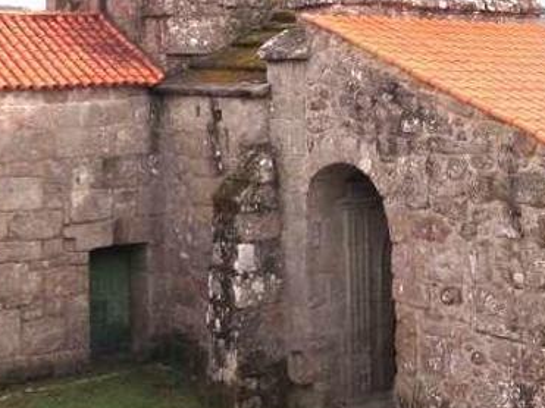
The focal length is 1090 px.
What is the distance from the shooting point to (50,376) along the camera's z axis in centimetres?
1285

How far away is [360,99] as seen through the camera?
33.0 feet

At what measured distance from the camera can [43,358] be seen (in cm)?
1278

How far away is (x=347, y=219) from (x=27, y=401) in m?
3.98

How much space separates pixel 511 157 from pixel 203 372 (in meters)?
5.45

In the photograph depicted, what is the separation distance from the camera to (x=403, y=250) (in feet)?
31.7

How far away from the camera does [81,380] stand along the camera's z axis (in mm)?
12819

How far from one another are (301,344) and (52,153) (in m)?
3.70

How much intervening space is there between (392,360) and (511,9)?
421 cm

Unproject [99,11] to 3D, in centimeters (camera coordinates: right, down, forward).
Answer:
(-227, -255, 1459)

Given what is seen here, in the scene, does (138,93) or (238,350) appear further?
(138,93)

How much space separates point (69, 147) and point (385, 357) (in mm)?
4312

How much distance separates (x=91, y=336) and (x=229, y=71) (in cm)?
358

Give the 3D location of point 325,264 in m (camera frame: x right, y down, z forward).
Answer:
(0.55, 0.62, 11.23)

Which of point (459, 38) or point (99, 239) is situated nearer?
point (459, 38)

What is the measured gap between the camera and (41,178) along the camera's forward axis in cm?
1258

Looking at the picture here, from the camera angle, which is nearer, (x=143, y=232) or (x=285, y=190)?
(x=285, y=190)

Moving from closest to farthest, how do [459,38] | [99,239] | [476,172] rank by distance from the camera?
[476,172] < [459,38] < [99,239]

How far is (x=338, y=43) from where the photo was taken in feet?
33.8

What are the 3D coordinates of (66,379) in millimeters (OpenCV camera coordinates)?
(-2326, 1995, 12892)

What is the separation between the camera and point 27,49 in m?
13.0

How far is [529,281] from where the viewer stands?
8491mm

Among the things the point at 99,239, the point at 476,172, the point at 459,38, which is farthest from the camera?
the point at 99,239
